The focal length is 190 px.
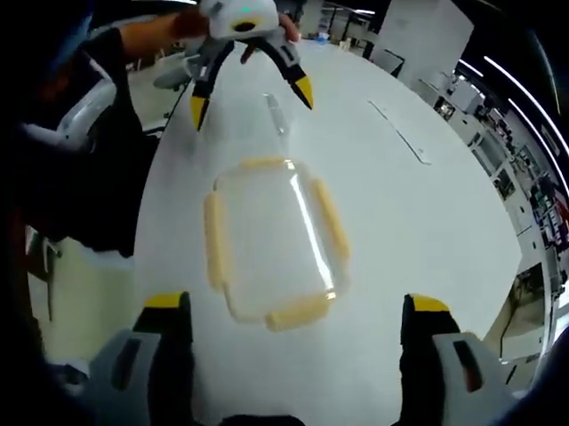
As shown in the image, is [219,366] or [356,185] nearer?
[219,366]

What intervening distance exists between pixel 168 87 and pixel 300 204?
5.252 feet

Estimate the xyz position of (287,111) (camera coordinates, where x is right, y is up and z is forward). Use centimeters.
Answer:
(-1.5, 23.1, 36.9)

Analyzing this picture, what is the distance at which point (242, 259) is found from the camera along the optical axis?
0.203m

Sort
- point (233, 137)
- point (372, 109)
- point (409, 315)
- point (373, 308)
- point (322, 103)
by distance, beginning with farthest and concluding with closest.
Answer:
point (372, 109) → point (322, 103) → point (233, 137) → point (373, 308) → point (409, 315)

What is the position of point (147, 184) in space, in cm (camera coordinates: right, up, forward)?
(-23.7, 5.1, 23.0)

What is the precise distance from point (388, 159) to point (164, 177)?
413 mm

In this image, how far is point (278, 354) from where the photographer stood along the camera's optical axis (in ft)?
0.514

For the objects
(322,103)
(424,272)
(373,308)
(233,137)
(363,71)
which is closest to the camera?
(373,308)

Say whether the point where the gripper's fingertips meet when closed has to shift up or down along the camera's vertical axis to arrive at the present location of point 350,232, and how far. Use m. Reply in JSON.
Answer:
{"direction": "up", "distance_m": 0.032}

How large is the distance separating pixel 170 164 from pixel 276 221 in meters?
0.206

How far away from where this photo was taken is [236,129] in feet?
1.034

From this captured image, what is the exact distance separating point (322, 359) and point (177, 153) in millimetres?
370

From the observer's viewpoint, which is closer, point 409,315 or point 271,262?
point 409,315

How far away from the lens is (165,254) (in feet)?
0.616

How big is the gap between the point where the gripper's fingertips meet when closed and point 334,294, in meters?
0.086

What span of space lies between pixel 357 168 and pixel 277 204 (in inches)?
6.33

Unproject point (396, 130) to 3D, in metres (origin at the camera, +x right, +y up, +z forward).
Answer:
(0.281, 0.233, 0.420)

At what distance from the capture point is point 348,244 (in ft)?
0.761

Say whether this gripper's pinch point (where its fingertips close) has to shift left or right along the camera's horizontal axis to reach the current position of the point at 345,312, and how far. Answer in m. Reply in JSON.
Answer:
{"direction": "right", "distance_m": 0.047}

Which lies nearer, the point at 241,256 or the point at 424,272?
the point at 241,256

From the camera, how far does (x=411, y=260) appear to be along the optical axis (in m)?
0.234

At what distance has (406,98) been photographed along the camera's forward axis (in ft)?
2.168

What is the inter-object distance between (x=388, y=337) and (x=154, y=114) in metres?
2.546

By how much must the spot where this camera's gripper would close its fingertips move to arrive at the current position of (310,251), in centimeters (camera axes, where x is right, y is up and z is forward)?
(0.8, 1.2, 9.3)

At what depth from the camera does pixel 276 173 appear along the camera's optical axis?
0.272 m

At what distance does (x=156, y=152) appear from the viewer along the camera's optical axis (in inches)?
10.40
